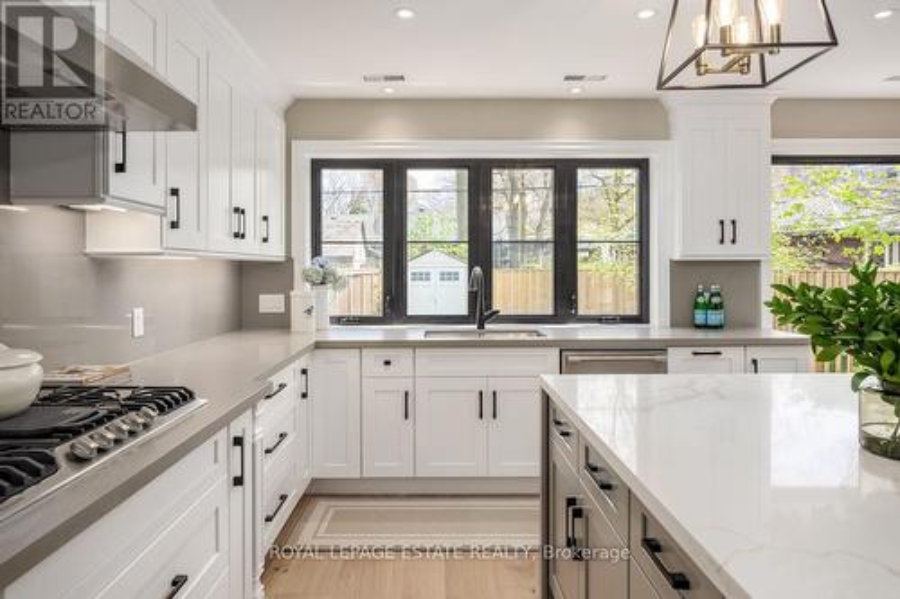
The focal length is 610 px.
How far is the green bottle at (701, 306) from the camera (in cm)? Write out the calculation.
Opposite edges: (702, 284), (698, 328)
Real span ≈ 28.1 cm
Span in the image = sqrt((702 - 698)^2 + (328 - 284)^2) = 44 px
Distance from the camera = focal length * real span / span in the image = 610 * 28.1 / 44 = 389.6 cm
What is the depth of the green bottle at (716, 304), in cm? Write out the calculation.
Opposite edges: (715, 284), (715, 328)
Real span ≈ 27.9 cm
Span in the image = 328 - 284 = 44 px
Distance from the camera = focal length * real span / span in the image = 610 * 27.9 / 44 = 386.8 cm
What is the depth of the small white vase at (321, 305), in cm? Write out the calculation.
Opposite edges: (321, 285), (321, 330)
Real span ≈ 28.7 cm
Span in the image = 330 - 285 = 45 px
Distance from the camera = focal length * real span / span in the image = 610 * 28.7 / 45 = 389.0 cm
